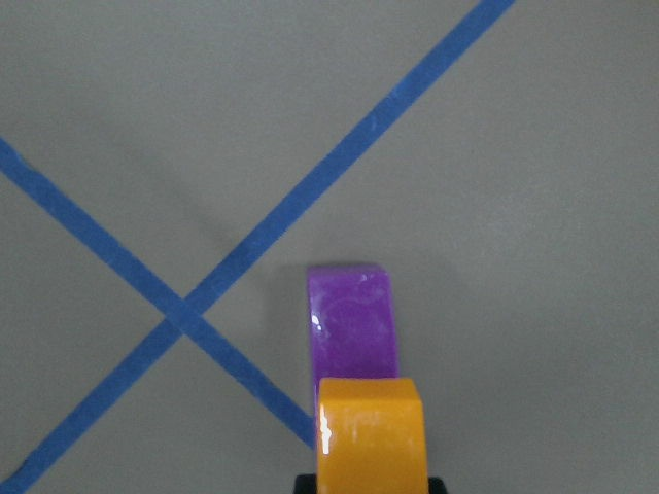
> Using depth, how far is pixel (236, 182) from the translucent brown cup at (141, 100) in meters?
Translucent brown cup not visible.
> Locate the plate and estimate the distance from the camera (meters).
Not in this picture.
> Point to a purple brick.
(352, 323)
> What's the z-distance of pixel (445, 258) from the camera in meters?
Around 0.197 m.
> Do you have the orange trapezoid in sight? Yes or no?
Yes.
